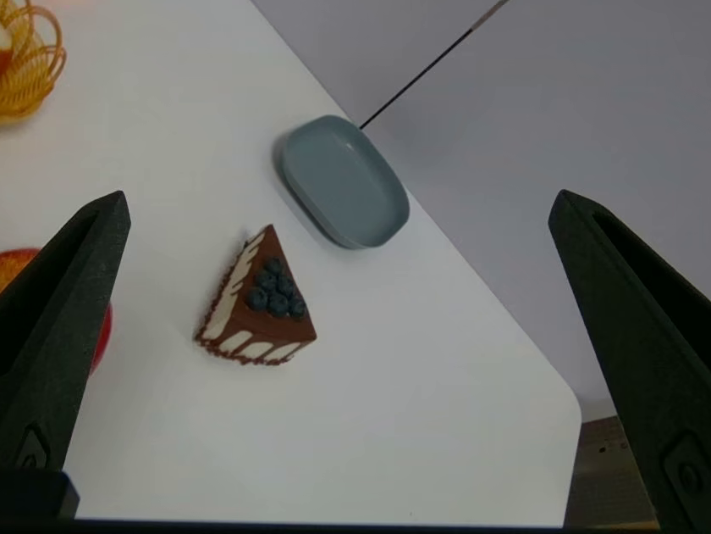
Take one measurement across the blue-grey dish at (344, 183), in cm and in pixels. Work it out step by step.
Actual size ≈ 13.5 cm
Opposite edges: (300, 128), (388, 238)
Size in the image = √((388 − 300)² + (238 − 128)²) = 141 px
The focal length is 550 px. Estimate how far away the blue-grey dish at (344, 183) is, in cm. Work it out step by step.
Distance = focal length × actual size / size in the image = 550 × 13.5 / 141 = 52.7 cm
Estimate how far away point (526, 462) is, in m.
0.510
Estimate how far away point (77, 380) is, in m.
0.091
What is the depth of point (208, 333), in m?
0.357
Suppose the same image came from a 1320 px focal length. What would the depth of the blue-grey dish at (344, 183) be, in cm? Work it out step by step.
Distance = focal length × actual size / size in the image = 1320 × 13.5 / 141 = 126.4 cm
